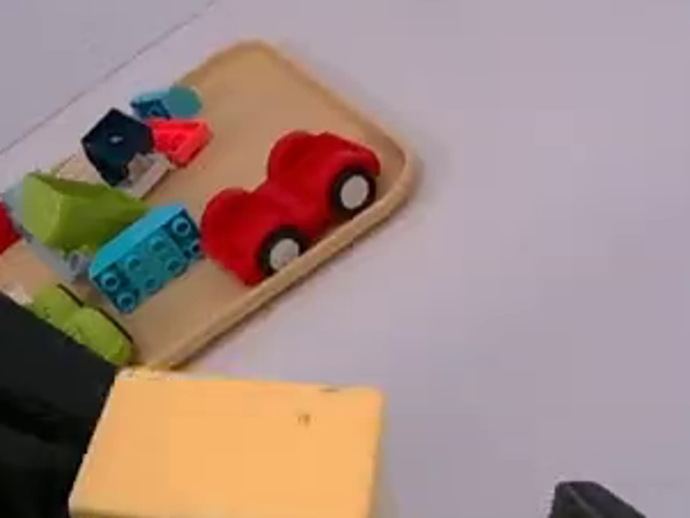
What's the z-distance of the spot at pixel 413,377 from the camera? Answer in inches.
about 14.8 inches
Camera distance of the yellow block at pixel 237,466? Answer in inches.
about 3.8 inches
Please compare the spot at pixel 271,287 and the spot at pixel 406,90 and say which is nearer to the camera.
the spot at pixel 271,287
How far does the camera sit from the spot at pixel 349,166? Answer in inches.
about 17.6 inches
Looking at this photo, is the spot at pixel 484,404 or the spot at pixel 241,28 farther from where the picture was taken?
the spot at pixel 241,28
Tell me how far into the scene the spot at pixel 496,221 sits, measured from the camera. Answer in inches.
about 16.5 inches
